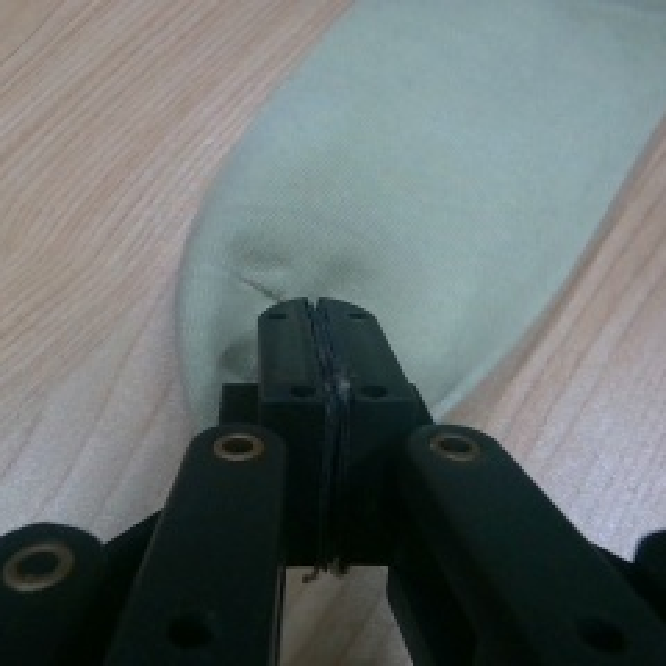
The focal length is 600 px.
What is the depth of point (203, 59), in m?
0.15
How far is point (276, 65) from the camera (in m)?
0.15
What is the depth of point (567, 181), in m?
0.13
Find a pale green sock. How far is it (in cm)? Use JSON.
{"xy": [428, 167], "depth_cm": 11.8}
